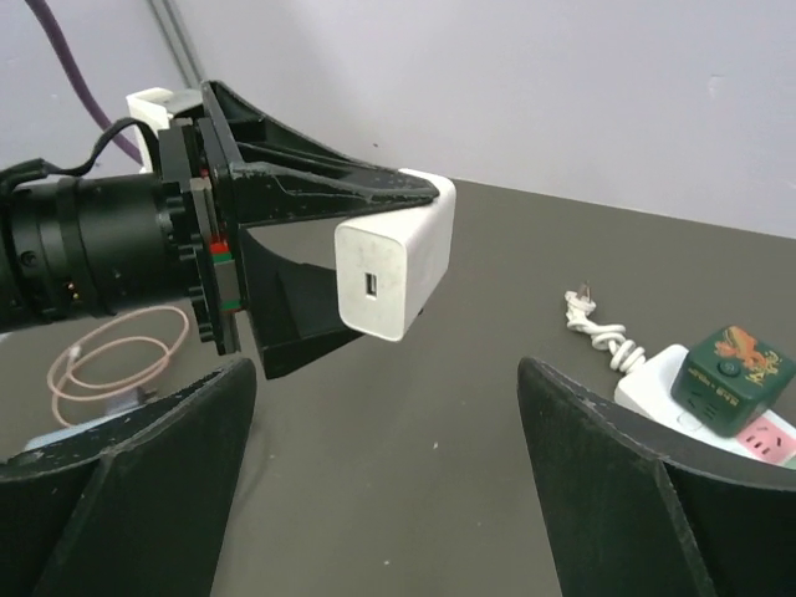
<question>how far ahead along the gripper direction is the white plug at (393, 254)
[m]</question>
<answer>0.052 m</answer>
<question>The dark green cube adapter — how far ahead of the fingertips along the approach axis (m)?</question>
<answer>0.104 m</answer>
<question>How far to the left or right of where the gripper is pointing is the dark green cube adapter (m)?</question>
<answer>Right 0.250 m</answer>
<question>How close are the fingertips to the white power strip, distance-wise (m)?</question>
<answer>0.379 m</answer>
